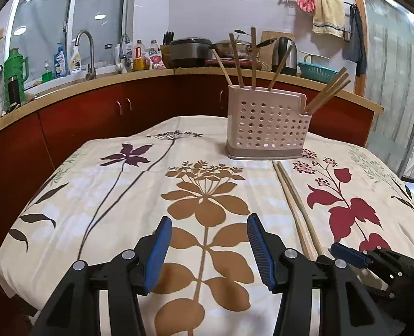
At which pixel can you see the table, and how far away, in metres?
(97, 213), 0.226 metres

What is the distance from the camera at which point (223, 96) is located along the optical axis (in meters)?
0.880

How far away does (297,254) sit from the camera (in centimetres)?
7.3

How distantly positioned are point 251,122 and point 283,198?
154 millimetres

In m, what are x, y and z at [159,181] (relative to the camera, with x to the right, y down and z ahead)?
(-0.082, 0.023, 0.298)

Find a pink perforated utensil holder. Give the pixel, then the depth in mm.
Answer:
[267,126], 330 mm

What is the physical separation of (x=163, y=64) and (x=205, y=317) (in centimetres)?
136.1

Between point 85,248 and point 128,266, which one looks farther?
point 85,248

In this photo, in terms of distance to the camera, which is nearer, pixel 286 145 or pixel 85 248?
pixel 85 248

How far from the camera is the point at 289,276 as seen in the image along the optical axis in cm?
6.2

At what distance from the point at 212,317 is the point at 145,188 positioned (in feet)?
0.714

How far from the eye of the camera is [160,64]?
1.087m

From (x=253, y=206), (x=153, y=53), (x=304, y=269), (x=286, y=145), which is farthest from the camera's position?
(x=153, y=53)

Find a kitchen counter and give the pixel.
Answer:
(97, 81)

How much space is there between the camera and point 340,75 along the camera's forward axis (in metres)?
0.246

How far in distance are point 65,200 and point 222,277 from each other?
28.9 centimetres

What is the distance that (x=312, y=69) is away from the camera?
0.784 m

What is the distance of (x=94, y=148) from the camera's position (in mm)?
423

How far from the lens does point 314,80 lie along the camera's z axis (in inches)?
32.82

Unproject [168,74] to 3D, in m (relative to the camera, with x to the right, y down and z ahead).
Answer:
(-0.223, -0.548, 0.912)
